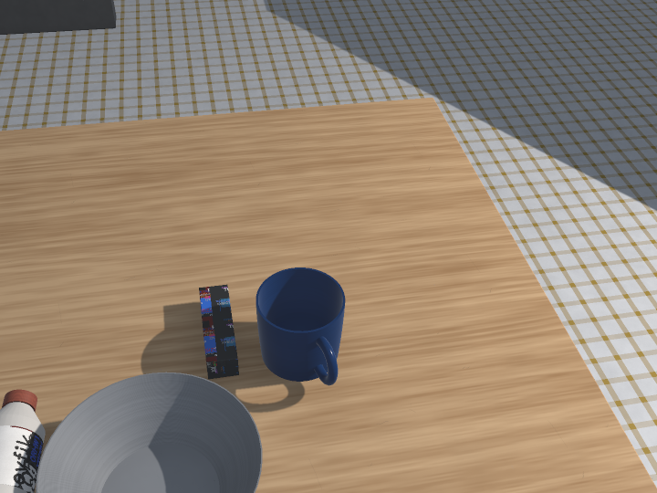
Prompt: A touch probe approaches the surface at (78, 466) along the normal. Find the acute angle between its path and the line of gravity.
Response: 55°

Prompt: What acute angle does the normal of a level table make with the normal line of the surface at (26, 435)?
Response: 46°

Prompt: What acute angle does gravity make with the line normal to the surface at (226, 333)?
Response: 0°

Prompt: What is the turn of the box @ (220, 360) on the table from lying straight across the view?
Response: 79°

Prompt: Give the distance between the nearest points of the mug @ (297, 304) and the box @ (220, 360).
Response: 2.5cm

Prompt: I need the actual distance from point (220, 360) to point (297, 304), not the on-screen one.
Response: 11.0cm

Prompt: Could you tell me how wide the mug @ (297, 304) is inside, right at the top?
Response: 8.6cm

